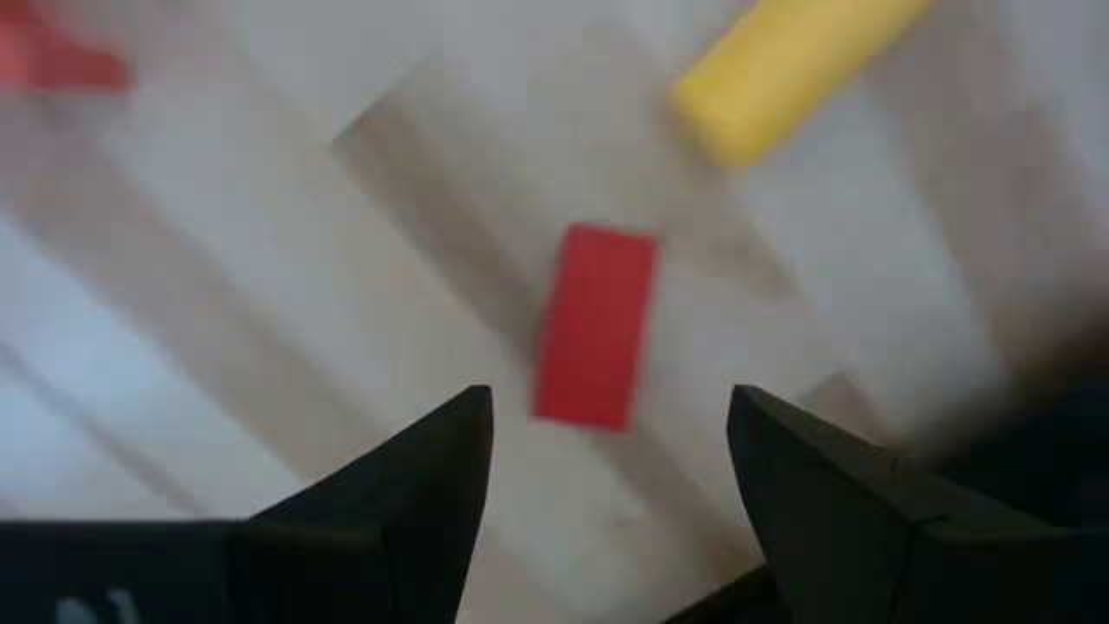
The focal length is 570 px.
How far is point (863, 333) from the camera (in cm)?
19.1
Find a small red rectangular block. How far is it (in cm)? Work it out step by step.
Pixel: (593, 325)
Edge pixels: (578, 423), (609, 230)
Size in the image = sqrt((609 - 578)^2 + (423 - 230)^2) = 195 px
Actual size: about 6.2 cm
Depth = focal length * actual size / size in the image = 570 * 6.2 / 195 = 18.1 cm
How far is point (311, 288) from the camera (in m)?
0.179
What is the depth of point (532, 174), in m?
0.168
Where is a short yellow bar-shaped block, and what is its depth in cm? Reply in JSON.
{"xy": [801, 71], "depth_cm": 13.5}
